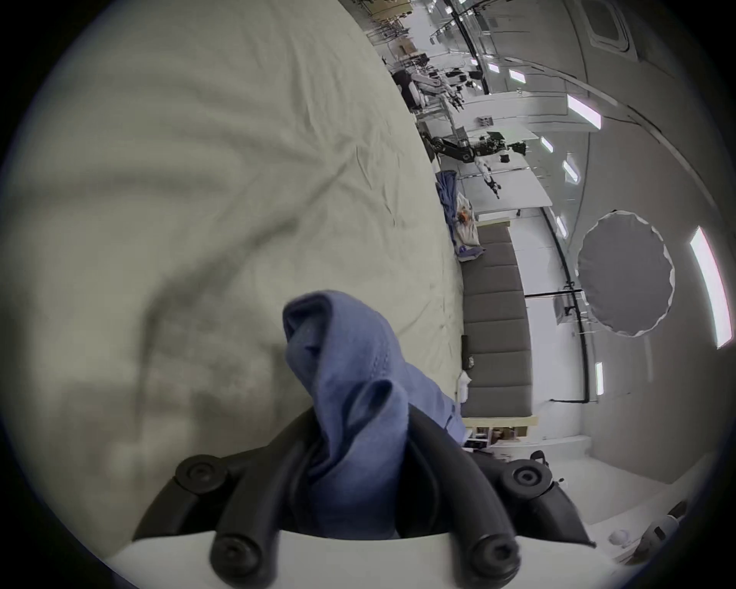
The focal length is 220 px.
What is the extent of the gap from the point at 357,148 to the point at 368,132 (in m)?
0.069

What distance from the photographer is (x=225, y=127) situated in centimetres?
8.7

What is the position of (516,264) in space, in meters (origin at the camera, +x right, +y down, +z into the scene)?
(0.828, -0.174, 1.029)

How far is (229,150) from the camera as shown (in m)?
0.093

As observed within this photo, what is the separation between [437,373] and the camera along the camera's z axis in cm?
49.3

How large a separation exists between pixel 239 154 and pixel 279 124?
0.054 metres

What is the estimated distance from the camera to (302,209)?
0.148 metres

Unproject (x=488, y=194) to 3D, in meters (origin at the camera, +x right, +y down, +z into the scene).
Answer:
(1.748, -1.467, 2.653)

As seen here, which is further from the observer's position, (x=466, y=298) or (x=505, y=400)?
(x=466, y=298)

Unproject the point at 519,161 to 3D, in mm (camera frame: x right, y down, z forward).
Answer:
(2557, -2276, 2641)

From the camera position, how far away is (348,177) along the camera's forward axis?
0.209m

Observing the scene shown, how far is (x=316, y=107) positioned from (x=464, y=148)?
277.8 centimetres

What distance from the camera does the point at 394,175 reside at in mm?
347

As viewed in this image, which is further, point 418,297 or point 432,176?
point 432,176

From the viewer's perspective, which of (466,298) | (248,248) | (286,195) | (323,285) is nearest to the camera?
(248,248)

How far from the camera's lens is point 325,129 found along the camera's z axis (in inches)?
6.97

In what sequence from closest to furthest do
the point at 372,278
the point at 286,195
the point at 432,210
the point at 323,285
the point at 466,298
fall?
the point at 286,195, the point at 323,285, the point at 372,278, the point at 432,210, the point at 466,298

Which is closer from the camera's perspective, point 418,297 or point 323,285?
point 323,285

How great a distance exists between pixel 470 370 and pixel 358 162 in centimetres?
101.6

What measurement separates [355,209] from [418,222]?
266 millimetres

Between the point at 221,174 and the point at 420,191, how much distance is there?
0.534 metres

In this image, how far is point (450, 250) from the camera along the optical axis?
91.8 cm

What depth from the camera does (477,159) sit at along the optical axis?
204.0 centimetres
